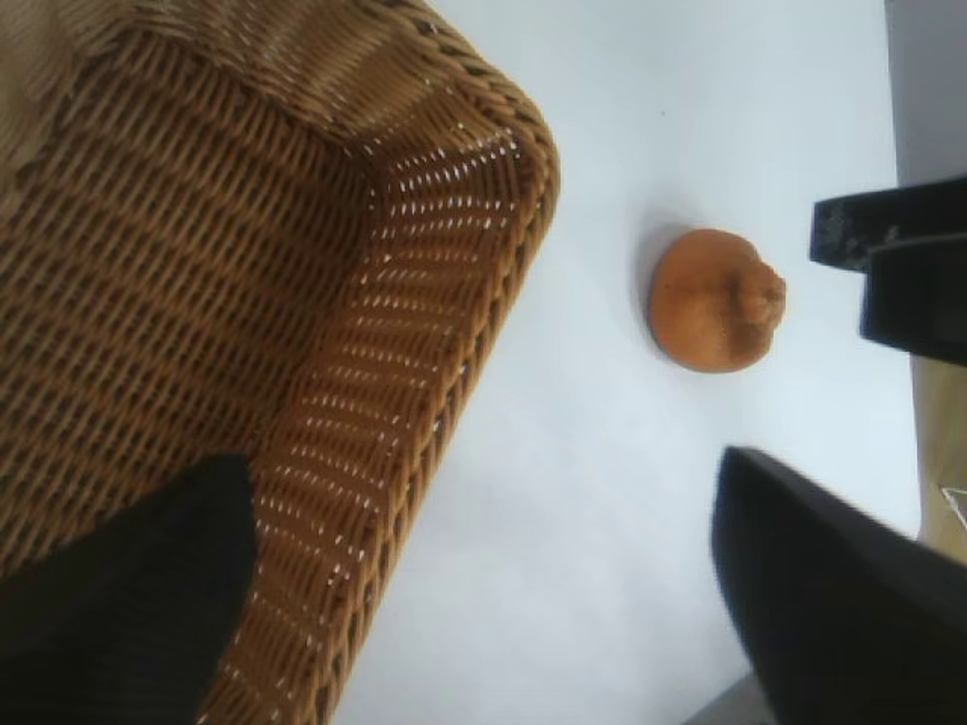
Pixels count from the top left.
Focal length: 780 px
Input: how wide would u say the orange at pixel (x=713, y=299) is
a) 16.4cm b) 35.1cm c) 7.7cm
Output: c
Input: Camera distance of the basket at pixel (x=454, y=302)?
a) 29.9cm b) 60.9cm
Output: a
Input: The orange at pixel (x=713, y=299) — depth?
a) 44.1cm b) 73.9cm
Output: a
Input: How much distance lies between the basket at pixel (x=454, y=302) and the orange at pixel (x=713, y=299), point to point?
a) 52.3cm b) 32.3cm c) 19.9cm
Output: c
